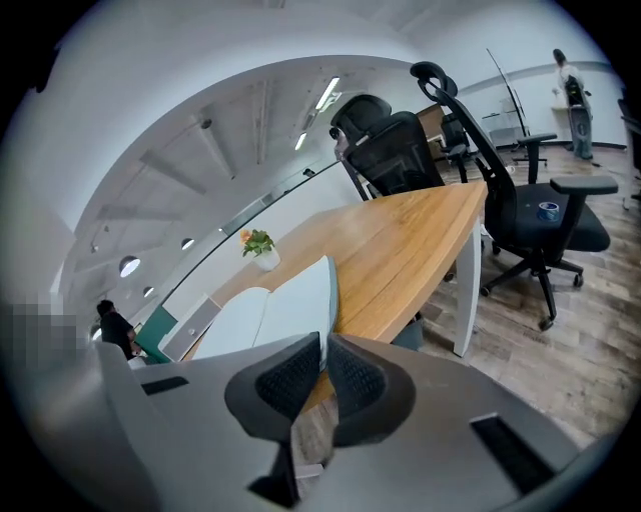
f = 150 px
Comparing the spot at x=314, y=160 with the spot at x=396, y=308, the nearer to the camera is the spot at x=396, y=308.
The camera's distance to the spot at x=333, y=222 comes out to 0.555 metres.
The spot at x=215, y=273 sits 0.924 metres from the camera.
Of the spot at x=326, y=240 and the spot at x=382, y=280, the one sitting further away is the spot at x=326, y=240.
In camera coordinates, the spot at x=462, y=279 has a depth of 0.321 metres.
